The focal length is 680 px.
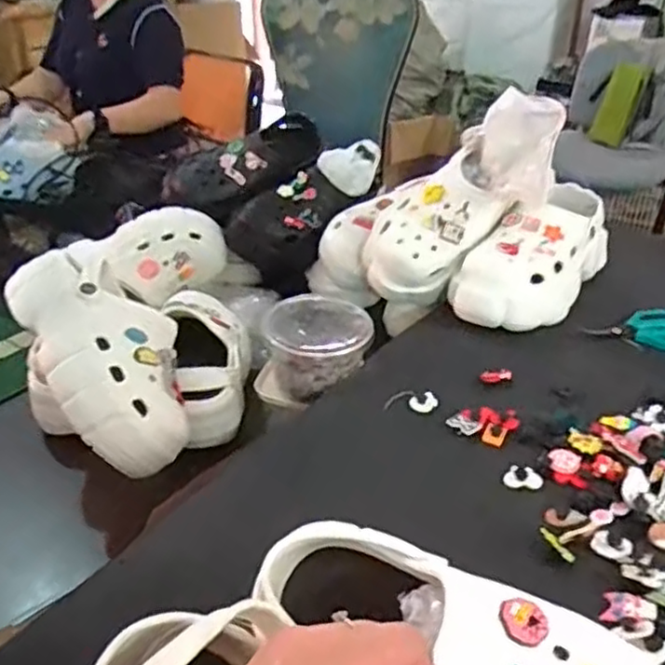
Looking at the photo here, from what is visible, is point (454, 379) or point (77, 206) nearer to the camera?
point (454, 379)

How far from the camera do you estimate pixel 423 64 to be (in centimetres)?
275.0

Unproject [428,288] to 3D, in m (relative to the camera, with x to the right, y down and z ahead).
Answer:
(0.112, -0.051, 0.787)

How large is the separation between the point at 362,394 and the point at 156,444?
20.1cm

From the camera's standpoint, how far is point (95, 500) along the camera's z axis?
67.0cm

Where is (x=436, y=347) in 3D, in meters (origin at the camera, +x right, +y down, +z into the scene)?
(0.111, 0.016, 0.725)

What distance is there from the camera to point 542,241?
77.2 cm

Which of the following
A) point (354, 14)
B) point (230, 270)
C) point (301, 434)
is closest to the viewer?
point (301, 434)

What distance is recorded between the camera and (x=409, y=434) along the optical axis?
612 mm

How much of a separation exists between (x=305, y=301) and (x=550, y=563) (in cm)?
37.0

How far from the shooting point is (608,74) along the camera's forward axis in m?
2.295

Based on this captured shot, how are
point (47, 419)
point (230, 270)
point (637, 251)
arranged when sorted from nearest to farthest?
point (47, 419), point (637, 251), point (230, 270)

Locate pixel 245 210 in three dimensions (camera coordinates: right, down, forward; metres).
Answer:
(-0.125, -0.174, 0.972)

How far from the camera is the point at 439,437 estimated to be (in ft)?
1.987

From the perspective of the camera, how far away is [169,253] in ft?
3.044

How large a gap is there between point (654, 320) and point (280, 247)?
49.9cm

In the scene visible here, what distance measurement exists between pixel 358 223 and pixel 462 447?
0.442 meters

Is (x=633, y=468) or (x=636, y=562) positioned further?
(x=633, y=468)

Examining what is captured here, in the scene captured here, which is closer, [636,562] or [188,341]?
[636,562]

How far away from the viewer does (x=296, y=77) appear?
201.6 cm

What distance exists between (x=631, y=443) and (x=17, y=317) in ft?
1.899

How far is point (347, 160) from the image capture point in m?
1.018

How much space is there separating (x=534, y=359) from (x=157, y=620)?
1.558 ft
